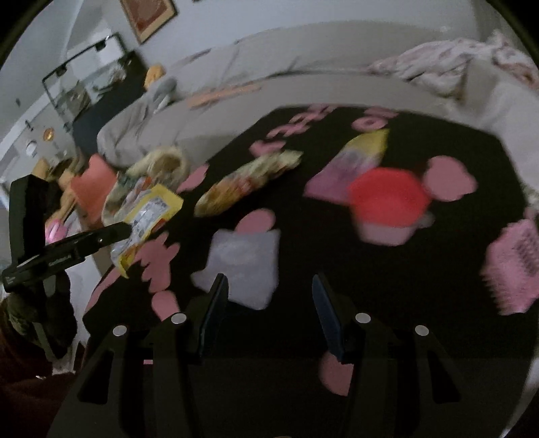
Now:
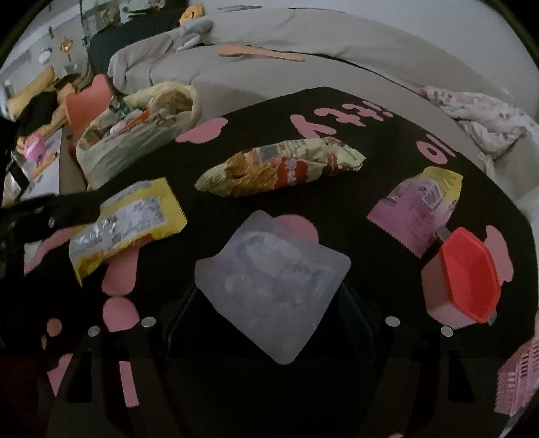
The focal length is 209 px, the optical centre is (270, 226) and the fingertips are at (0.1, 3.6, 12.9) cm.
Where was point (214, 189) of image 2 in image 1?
[204, 211]
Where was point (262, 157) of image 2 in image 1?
[227, 182]
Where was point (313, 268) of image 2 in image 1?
[261, 249]
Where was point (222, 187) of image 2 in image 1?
[208, 208]
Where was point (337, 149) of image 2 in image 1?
[277, 157]
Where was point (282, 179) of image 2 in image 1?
[241, 190]
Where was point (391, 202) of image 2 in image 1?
[318, 177]
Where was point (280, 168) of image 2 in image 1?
[238, 184]
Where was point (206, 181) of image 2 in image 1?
[198, 208]
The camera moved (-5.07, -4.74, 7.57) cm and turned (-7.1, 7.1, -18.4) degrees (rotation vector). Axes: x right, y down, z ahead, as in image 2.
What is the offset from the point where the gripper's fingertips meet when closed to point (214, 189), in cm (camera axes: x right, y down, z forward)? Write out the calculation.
Match in image 1: (204, 211)
Lens distortion: small
Corrected for the turn = (204, 211) rotated by (7.1, -7.1, 18.4) degrees = (186, 158)
Shift in y = 158 - 189 = -31 px
Pixels from centre = 158 - 226 = -68 px
Depth = (focal length * move down - pixels from centre * move ahead) / shift = (209 * (-4.74) - (-68) * 7.57) / (-31) = (-990.66 - (-514.76)) / (-31) = -475.9 / (-31) = 15.4 cm
Right of the camera = (x - centre x) * depth / focal length = (214 - 270) * 15.4 / 209 = -4.1 cm
Down from the camera = (y - centre y) * depth / focal length = (189 - 226) * 15.4 / 209 = -2.7 cm
From the fingertips = (right, down, depth) - fingertips = (-4.1, -2.7, 15.4) - (0.1, 3.6, 12.9) = (-4.2, -6.3, 2.5) cm
Between the fingers? no
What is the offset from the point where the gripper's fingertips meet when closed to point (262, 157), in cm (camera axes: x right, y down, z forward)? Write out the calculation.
Match in image 1: (227, 182)
Lens distortion: small
Corrected for the turn = (227, 182) rotated by (7.1, -7.1, 18.4) degrees = (219, 136)
Shift in x = 219 - 262 = -43 px
Pixels from centre = 219 - 270 = -51 px
Depth = (focal length * move right - pixels from centre * move ahead) / shift = (209 * (-5.07) - (-51) * 7.57) / (-43) = (-1059.63 - (-386.07)) / (-43) = -673.56 / (-43) = 15.7 cm
Right of the camera ~ -0.6 cm
Down from the camera ~ -5.4 cm
From the fingertips = (right, down, depth) - fingertips = (-0.6, -5.4, 15.7) - (0.1, 3.6, 12.9) = (-0.7, -9.0, 2.8) cm
Between the fingers? no
